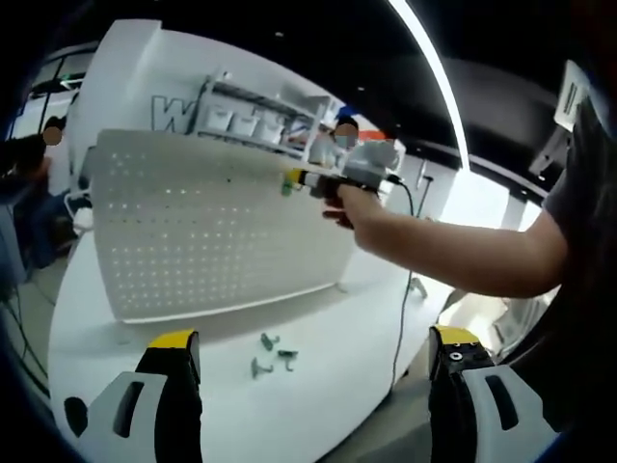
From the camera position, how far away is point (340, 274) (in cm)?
73.4

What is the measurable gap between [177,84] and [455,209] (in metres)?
6.237

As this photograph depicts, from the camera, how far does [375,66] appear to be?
198.2 centimetres

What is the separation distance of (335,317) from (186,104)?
275.9 centimetres

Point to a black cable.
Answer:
(402,313)

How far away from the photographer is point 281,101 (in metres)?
2.132

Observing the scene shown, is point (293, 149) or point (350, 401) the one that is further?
point (293, 149)

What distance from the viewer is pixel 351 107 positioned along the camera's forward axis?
3.507 m

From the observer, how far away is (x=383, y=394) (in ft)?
1.065

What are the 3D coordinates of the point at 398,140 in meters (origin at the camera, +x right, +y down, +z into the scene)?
(2.285, -2.504, 4.623)

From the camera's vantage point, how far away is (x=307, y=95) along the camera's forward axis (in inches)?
110.25

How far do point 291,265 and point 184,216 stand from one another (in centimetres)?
30.4

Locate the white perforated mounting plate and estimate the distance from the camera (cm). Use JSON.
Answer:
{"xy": [212, 231], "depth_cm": 34.6}

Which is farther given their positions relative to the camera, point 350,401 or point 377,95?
point 377,95

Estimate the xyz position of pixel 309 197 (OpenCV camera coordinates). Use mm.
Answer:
(-4, -89, 467)

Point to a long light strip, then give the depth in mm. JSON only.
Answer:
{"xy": [442, 82], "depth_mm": 1466}

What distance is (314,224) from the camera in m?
0.518

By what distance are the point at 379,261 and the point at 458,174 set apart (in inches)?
207.58

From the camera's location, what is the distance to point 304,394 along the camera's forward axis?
30.0 cm
